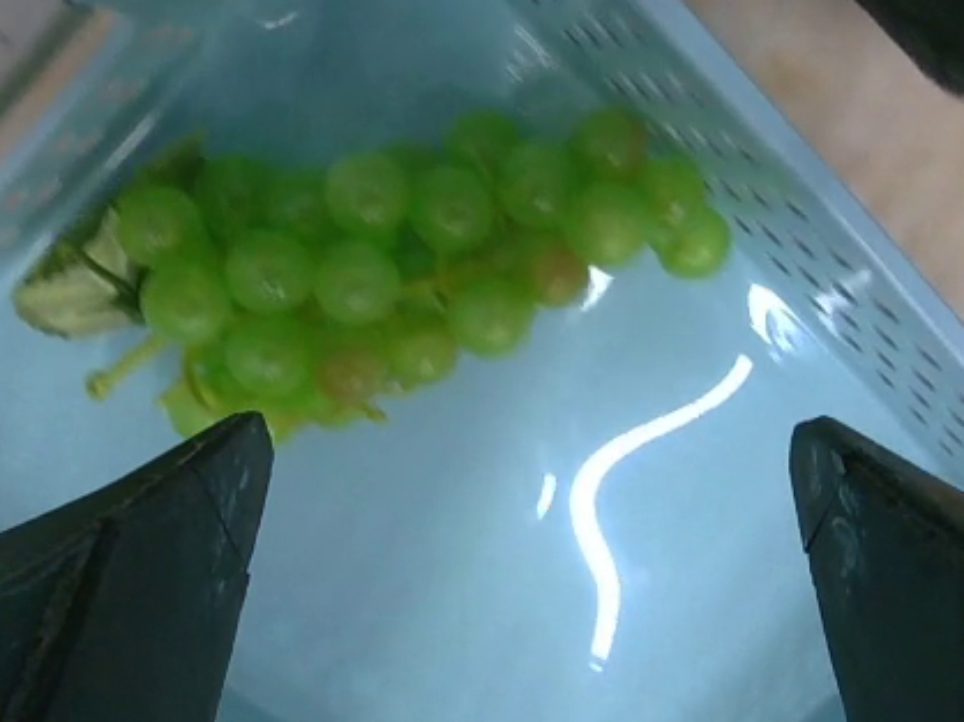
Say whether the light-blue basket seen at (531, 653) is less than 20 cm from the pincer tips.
yep
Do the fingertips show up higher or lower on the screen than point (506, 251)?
lower
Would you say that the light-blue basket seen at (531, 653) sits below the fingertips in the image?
yep
